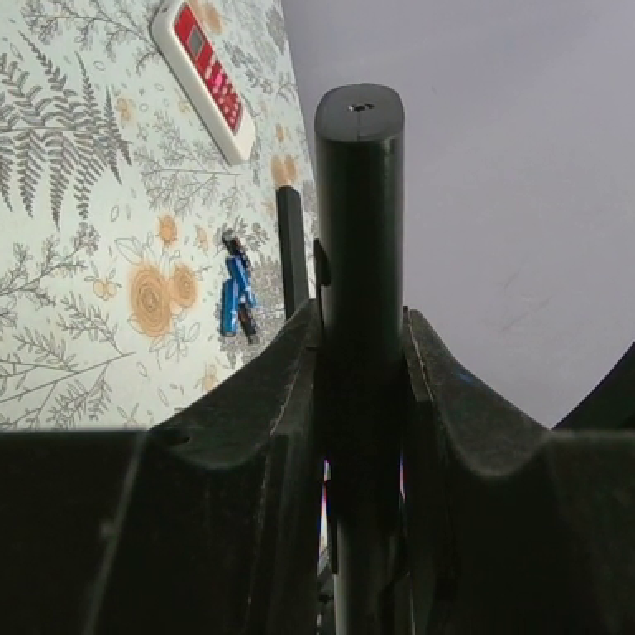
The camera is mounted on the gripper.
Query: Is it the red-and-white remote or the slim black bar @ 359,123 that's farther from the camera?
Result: red-and-white remote
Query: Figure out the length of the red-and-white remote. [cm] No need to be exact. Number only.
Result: 13
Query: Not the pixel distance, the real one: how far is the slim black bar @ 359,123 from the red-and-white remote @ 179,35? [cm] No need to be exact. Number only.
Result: 41
